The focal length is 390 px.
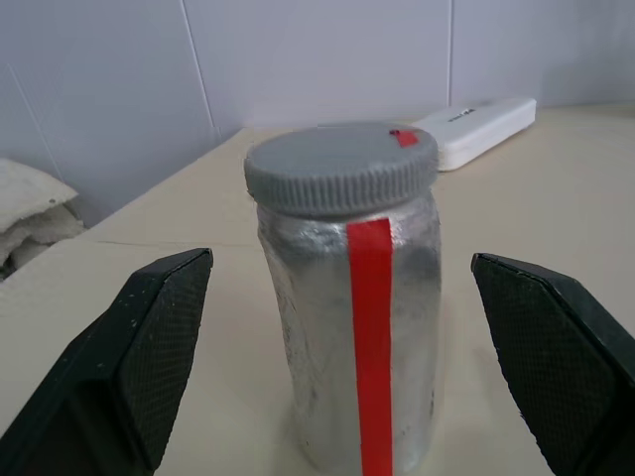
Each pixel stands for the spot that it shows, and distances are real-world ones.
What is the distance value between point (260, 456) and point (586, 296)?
125 millimetres

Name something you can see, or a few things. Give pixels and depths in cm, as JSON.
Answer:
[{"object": "jar", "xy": [345, 297], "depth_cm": 9.2}, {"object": "lid", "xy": [341, 168], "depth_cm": 7.8}]

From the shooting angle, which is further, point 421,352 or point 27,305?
point 27,305

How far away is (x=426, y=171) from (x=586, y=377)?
4.7 centimetres

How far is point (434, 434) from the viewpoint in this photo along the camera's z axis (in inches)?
5.62

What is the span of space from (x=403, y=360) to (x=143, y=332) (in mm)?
69

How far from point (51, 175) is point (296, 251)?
0.905 meters

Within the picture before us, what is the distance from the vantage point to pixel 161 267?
79mm

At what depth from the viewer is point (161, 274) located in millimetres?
74

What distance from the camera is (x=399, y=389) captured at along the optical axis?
11.1cm

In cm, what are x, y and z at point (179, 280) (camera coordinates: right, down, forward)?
(-2.8, 0.9, 7.8)

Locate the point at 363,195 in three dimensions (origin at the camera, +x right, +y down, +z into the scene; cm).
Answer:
(0.9, -0.8, 8.0)

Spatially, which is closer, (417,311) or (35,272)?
(417,311)

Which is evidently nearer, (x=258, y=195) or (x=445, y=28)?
(x=258, y=195)

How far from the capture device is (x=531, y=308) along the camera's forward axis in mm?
75

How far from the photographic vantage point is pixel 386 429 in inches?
4.56

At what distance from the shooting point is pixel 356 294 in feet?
0.299

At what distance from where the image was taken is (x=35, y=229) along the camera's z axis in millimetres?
716
